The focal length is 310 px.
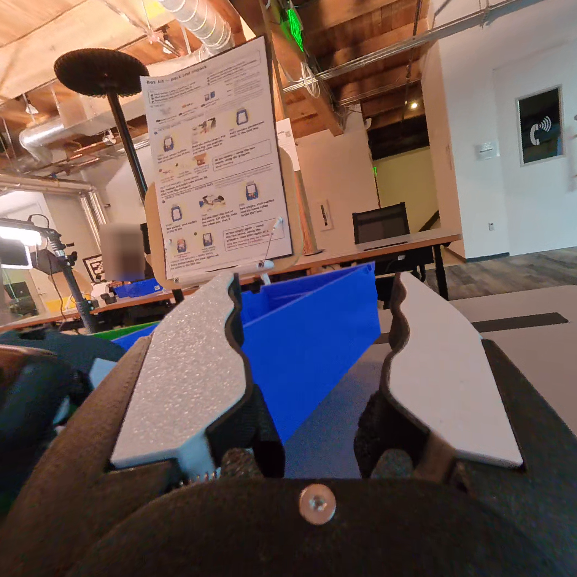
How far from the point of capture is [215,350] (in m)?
0.087

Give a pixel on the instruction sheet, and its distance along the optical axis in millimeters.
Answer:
[217,164], 627 millimeters

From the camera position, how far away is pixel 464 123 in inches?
152.20

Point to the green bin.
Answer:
(122,331)

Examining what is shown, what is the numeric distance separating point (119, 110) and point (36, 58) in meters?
2.770

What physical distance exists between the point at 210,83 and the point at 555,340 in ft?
2.468

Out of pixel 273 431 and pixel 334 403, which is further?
pixel 334 403

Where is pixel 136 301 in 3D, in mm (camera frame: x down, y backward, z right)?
(99, -2243, -1031)

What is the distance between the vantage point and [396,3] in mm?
3853

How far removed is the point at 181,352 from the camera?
0.285 feet

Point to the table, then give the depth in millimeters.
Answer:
[565,382], 282 millimeters

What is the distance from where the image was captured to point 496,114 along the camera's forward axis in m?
3.726

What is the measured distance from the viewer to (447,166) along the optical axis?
437.4 cm

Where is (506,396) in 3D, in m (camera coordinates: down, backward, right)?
(0.026, -0.068, 0.052)

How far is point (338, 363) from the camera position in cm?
29.8

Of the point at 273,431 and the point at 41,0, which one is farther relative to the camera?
the point at 41,0

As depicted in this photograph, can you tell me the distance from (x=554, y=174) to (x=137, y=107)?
5.085 m

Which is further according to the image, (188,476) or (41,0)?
(41,0)

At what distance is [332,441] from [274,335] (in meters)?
0.144

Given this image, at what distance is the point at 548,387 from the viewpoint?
0.282 m
